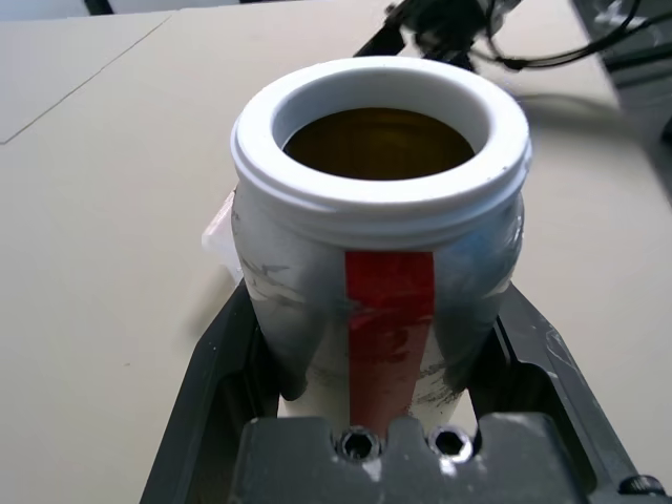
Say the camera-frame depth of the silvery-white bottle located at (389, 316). 64 mm
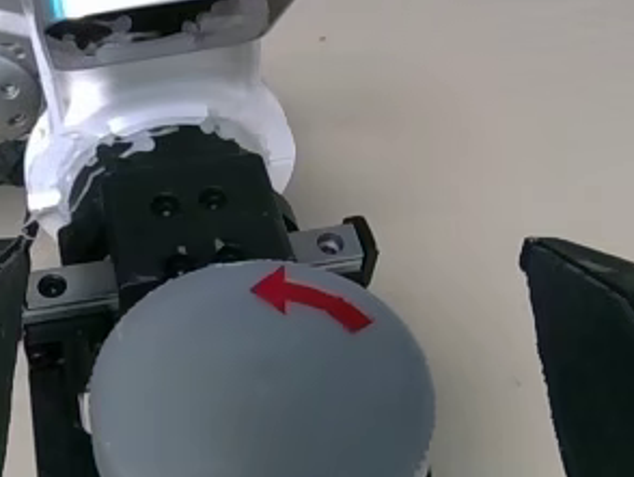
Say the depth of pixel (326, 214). 383 mm
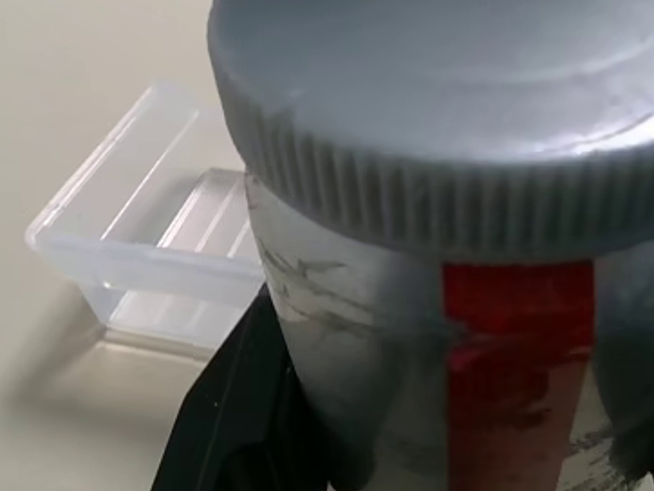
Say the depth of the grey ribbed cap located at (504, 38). 60 mm
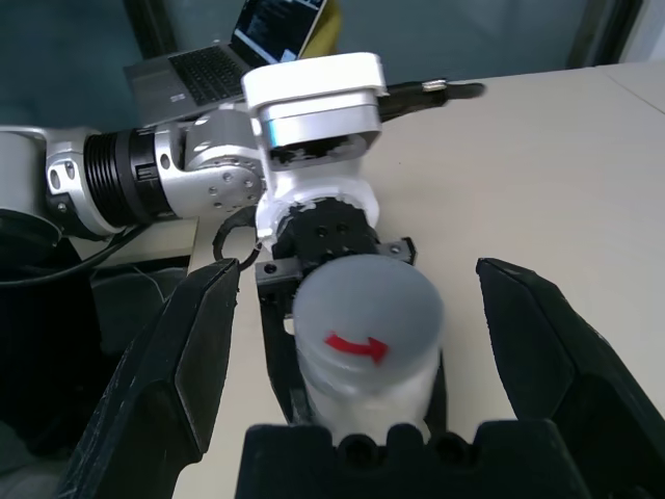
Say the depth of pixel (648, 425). 65 mm
